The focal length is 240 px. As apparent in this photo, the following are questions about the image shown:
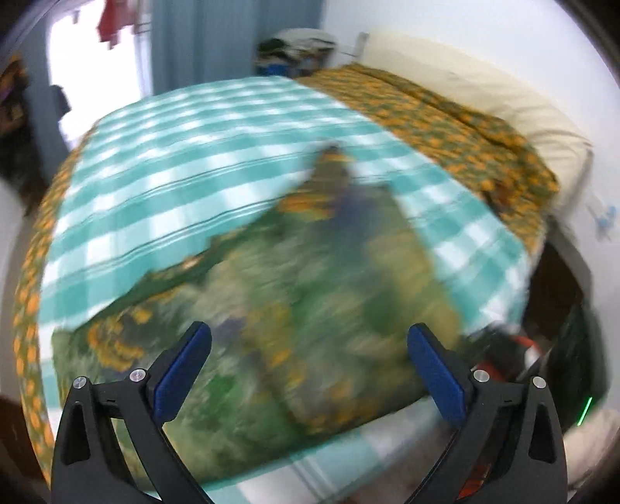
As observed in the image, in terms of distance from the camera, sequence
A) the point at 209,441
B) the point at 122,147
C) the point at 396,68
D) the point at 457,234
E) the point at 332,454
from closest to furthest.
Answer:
the point at 209,441, the point at 332,454, the point at 457,234, the point at 122,147, the point at 396,68

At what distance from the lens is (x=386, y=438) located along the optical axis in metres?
0.234

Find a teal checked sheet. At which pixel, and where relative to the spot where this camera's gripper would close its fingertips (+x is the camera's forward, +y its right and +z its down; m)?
(174, 163), offset (0.436, -0.373, -0.300)

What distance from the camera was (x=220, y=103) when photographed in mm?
904

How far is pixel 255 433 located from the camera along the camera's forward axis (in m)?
0.203

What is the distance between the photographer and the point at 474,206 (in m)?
0.609

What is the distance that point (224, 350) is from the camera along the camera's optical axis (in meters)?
0.250

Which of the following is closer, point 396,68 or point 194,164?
point 194,164

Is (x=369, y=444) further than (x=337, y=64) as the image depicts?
No

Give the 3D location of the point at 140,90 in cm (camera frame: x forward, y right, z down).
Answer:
(148.8, -164.5, -164.8)

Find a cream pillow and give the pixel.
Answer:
(504, 101)

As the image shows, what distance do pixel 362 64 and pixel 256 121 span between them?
3.992 feet

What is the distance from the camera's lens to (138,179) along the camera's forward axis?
0.513 m

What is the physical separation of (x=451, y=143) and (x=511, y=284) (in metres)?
0.633

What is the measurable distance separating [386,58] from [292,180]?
52.99 inches

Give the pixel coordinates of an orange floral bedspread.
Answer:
(465, 128)

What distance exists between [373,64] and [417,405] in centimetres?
183.2

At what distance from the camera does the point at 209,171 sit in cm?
55.3

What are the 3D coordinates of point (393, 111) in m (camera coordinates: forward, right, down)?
(0.911, 0.396, -0.674)

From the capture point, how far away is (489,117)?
0.713 metres
